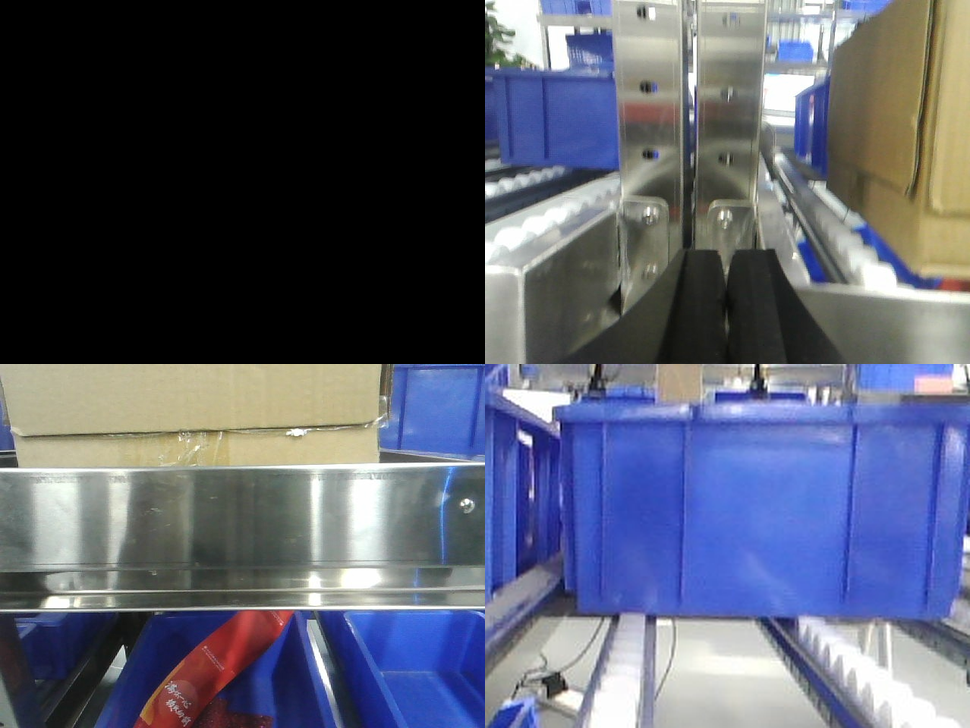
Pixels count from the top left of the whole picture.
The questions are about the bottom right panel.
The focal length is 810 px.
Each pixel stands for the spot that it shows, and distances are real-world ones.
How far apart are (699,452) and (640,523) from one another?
0.074 m

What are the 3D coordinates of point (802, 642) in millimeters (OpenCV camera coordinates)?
(54, 71, 595)

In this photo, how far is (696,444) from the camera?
662mm

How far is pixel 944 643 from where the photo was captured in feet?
2.269

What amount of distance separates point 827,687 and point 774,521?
202 mm

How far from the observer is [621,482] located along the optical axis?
2.170ft

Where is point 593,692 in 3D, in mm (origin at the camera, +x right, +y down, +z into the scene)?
(-73, 81, 433)

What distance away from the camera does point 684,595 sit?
2.221 feet

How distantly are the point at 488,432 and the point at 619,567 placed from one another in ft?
0.512

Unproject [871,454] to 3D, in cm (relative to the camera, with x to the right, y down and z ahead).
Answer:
(11.3, -7.2, 67.4)

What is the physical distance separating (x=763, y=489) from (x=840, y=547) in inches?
3.17

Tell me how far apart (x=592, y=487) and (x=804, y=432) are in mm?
177

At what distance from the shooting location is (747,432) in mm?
665

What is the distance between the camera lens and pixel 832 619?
0.696m

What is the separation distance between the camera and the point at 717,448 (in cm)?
66.4

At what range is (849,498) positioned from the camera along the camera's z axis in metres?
0.679

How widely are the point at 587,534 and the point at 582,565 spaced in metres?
0.026

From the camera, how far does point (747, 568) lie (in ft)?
2.228
